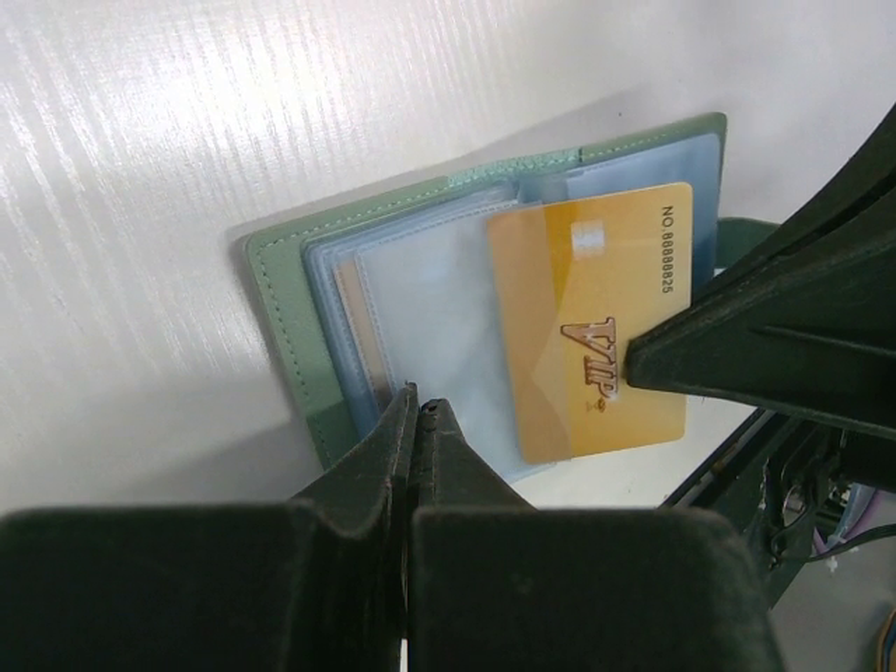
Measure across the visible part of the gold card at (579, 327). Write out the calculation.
Real span ≈ 5.0 cm
Edge pixels: (504, 339), (675, 313)
Span in pixels = √((675 - 504)² + (339 - 313)²) = 173 px
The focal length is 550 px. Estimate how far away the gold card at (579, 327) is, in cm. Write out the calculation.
Distance from the camera = focal length · real span / span in pixels = 550 · 5.0 / 173 = 15.9 cm
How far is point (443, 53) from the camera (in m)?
0.156
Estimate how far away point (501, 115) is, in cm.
17.2
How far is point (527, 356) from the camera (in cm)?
16.1
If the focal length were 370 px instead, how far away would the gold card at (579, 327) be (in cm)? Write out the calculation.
Distance from the camera = focal length · real span / span in pixels = 370 · 5.0 / 173 = 10.7 cm
